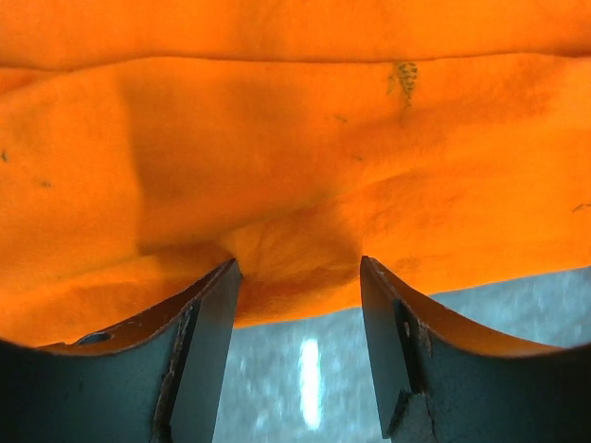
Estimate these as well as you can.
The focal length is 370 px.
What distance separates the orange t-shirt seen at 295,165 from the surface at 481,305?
approximately 127 millimetres
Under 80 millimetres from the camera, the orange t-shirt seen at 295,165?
no
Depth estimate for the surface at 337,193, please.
approximately 145 millimetres
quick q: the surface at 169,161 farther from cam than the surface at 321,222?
no
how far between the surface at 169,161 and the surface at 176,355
approximately 73 millimetres
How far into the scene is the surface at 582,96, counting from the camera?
approximately 152 millimetres
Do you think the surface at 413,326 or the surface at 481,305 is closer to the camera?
the surface at 413,326
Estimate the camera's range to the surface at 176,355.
approximately 79 millimetres
